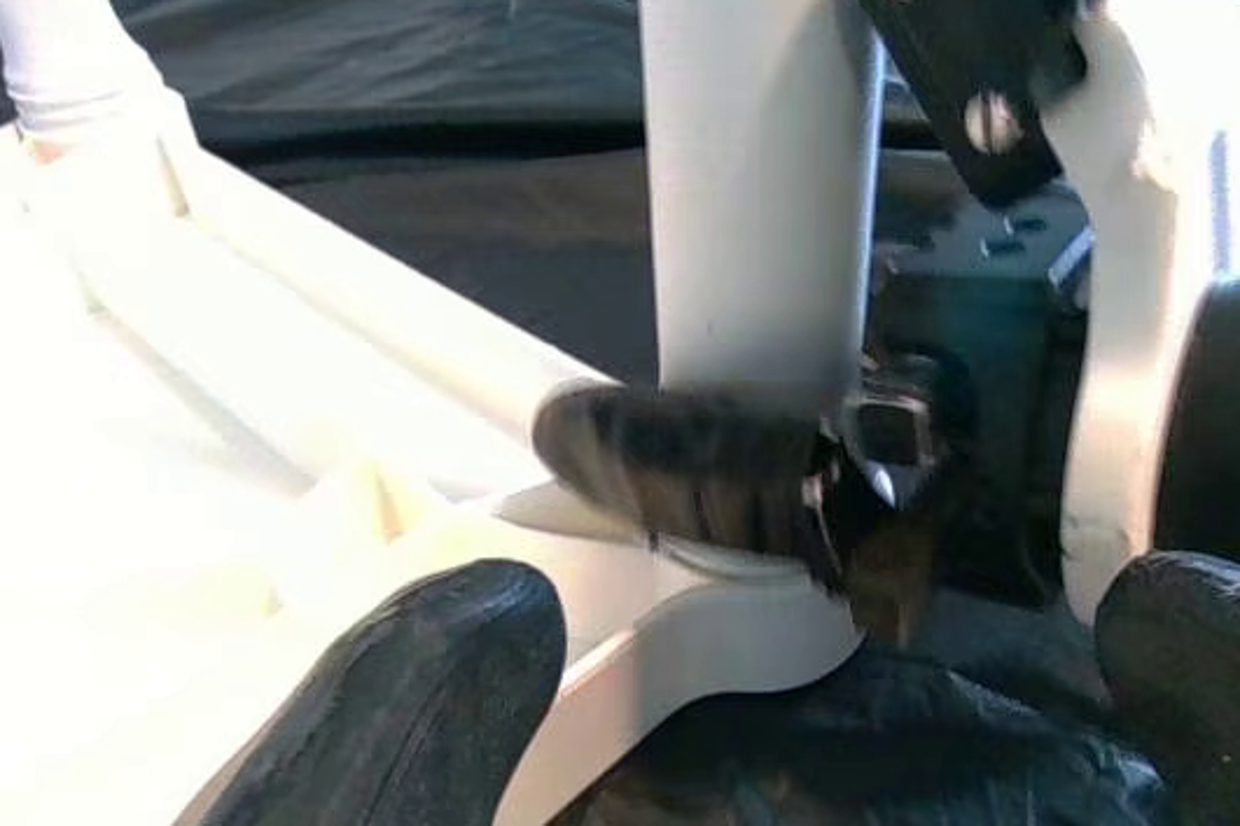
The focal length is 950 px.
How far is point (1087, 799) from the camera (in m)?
0.18
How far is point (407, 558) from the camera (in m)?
0.18
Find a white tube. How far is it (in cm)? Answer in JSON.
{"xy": [762, 57], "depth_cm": 12.8}
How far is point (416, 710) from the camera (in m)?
0.07
